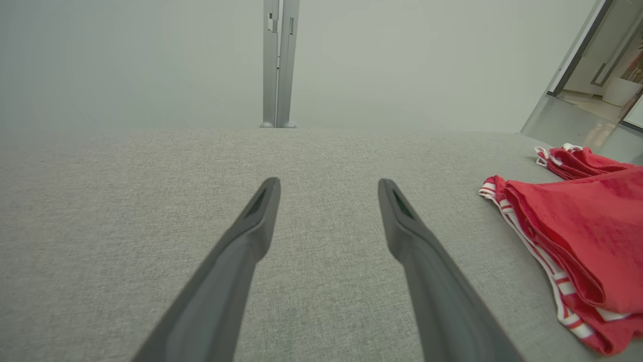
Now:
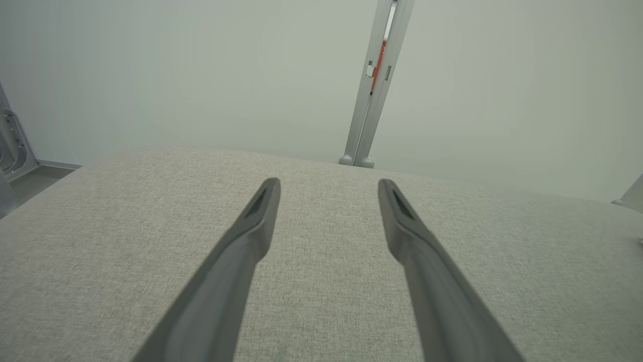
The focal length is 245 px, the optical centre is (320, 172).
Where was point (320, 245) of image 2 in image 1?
[201, 206]
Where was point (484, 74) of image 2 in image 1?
[387, 21]
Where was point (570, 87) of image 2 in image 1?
[466, 29]
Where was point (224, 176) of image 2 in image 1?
[89, 152]
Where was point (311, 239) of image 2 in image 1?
[191, 201]
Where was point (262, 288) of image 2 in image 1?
[121, 263]
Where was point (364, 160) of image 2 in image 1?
[286, 124]
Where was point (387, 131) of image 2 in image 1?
[303, 90]
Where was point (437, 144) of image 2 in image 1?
[355, 98]
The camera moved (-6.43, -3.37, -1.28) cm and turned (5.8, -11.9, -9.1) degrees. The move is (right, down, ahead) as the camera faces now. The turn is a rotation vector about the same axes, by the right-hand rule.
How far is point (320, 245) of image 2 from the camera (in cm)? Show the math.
Same point in image 1: (201, 206)
Lens distortion: small
Corrected for the turn = (201, 206) rotated by (-5.8, 11.9, 9.1) degrees = (252, 214)
Disparity in x = 252 - 320 = -68 px
Pixels from centre = 252 - 320 = -68 px
Depth = (focal length * move right - pixels from centre * move ahead) / disparity = (245 * (-6.43) - (-68) * (-1.28)) / (-68) = (-1575.35 - 87.04) / (-68) = -1662.39 / (-68) = 24.4 cm
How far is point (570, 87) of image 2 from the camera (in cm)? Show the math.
Same point in image 1: (466, 29)
Lens distortion: too large to triangulate
Depth ~ 61.7 cm
